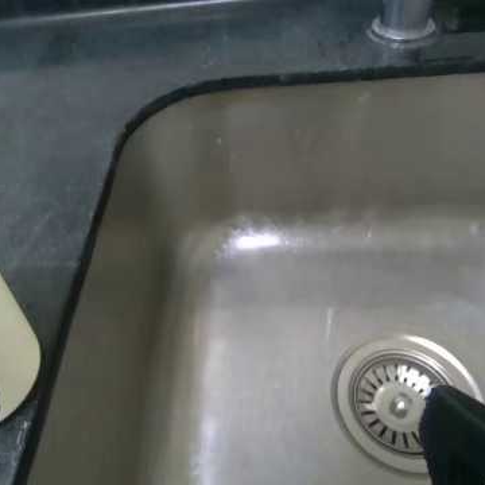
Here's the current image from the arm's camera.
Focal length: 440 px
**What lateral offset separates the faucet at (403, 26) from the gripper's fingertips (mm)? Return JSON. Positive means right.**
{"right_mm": 154}

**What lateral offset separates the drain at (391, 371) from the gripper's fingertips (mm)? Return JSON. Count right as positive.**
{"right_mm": 156}

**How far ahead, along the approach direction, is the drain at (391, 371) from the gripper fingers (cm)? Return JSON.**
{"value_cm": 21.8}

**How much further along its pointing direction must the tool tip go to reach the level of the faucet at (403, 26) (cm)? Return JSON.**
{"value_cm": 33.4}

